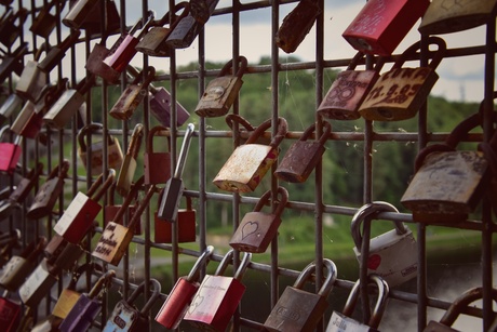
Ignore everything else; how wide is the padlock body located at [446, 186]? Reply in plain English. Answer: The width across the padlock body located at [446, 186] works out to 5.8 cm.
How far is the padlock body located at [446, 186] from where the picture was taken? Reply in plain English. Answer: The padlock body located at [446, 186] appears at a camera distance of 62.7 cm.
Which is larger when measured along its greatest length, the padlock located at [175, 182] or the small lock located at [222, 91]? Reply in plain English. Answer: If the padlock located at [175, 182] and the small lock located at [222, 91] were placed side by side, the bigger would be the padlock.
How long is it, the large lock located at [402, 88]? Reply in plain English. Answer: The estimated length of the large lock located at [402, 88] is 7.3 cm.
